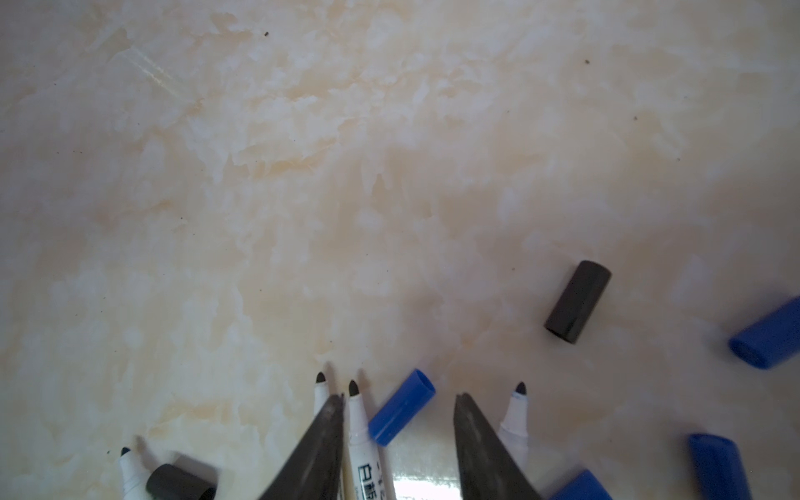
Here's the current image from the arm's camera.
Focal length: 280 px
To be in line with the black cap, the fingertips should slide 8 centimetres to the right.
